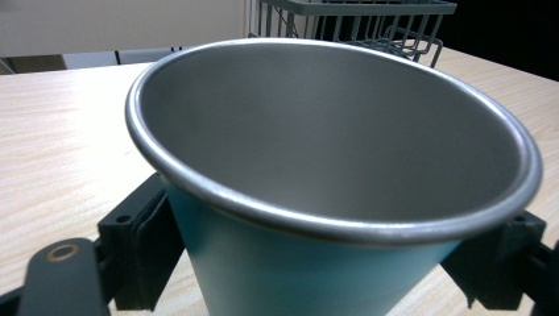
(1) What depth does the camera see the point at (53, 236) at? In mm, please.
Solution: It's 151 mm away.
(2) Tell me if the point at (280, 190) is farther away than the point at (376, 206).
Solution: Yep
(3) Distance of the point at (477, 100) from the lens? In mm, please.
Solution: I'd estimate 72 mm.
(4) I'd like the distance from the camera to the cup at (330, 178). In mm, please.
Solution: Around 114 mm.
